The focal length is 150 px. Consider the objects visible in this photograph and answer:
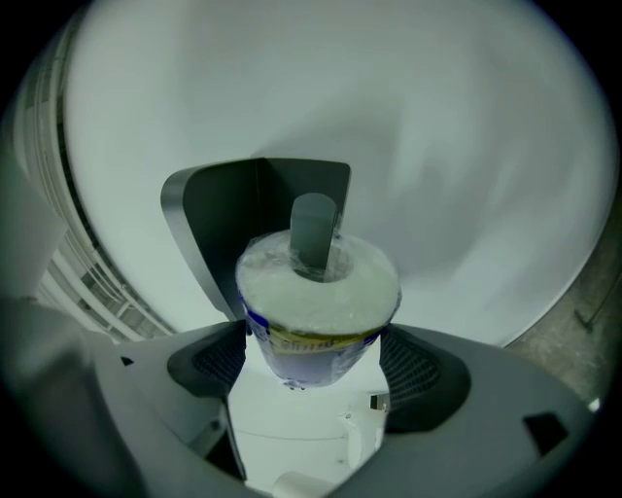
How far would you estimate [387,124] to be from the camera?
8.4cm

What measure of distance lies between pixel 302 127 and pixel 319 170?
3.8cm

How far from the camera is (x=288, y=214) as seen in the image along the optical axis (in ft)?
0.465

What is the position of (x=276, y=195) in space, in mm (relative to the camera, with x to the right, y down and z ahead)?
(-32, -51, 133)

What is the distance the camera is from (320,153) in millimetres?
108

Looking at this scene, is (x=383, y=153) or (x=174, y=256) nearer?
(x=383, y=153)

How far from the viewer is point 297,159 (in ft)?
0.374

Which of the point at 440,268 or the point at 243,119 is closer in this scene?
the point at 243,119

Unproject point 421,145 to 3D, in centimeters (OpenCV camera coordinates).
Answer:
(8.8, -8.2, 8.5)

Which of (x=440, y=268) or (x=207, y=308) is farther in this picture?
(x=207, y=308)

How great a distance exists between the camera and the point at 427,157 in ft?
0.290

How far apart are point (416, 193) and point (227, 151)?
182 millimetres

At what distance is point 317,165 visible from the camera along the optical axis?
11.3 cm

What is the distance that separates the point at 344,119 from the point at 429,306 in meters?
0.264

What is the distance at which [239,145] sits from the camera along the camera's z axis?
11.4 centimetres

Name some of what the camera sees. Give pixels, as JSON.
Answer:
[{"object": "holder", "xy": [220, 228]}, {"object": "wrapped new roll", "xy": [317, 302]}]

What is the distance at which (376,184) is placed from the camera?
0.370ft
